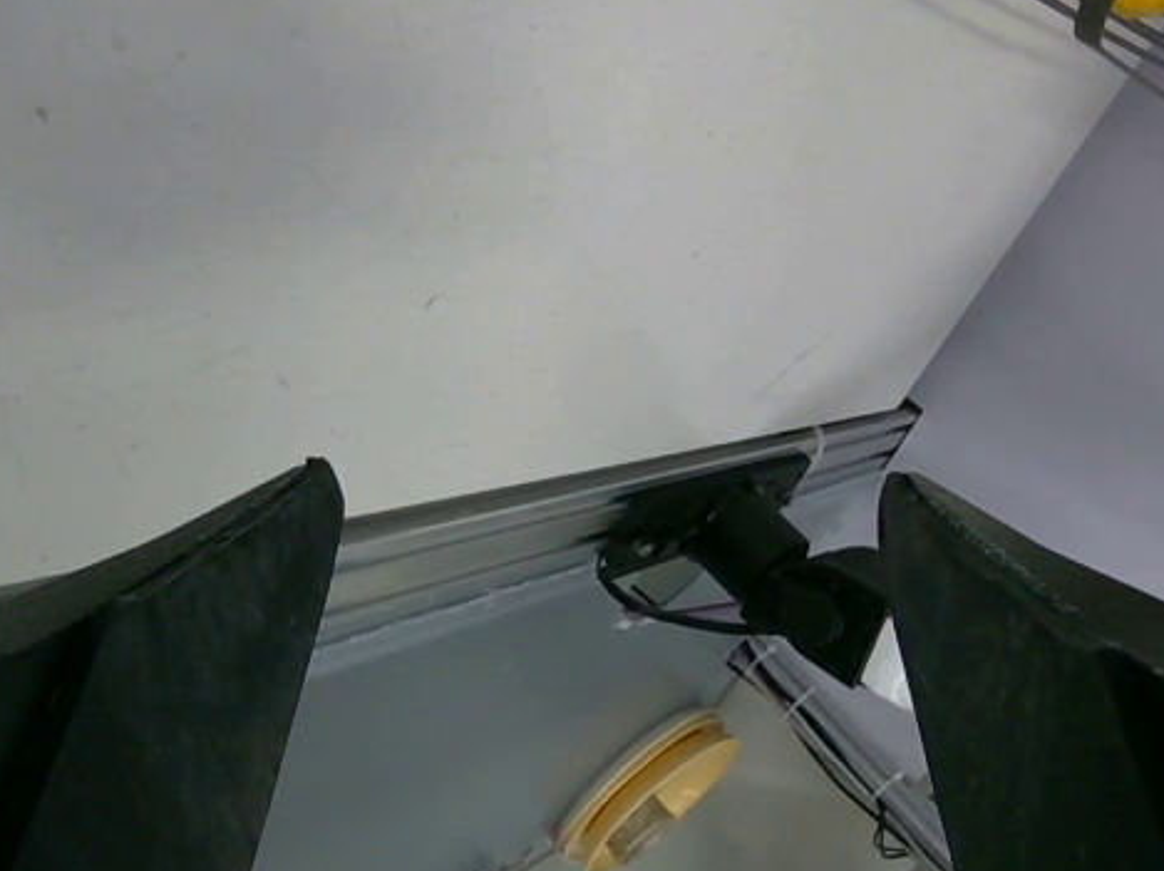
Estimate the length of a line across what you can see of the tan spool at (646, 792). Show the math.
Physical span ≈ 19.3 cm
Edges: (578, 861), (720, 719)
Span in pixels = √((720 − 578)² + (861 − 719)²) = 201 px
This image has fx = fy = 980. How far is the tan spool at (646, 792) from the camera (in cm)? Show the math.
Depth = focal length × physical span / span in pixels = 980 × 19.3 / 201 = 94.1 cm
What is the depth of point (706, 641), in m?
0.890
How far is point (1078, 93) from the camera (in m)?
0.649
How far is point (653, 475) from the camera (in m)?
0.577
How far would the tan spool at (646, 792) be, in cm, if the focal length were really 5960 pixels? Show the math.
Depth = focal length × physical span / span in pixels = 5960 × 19.3 / 201 = 572.3 cm
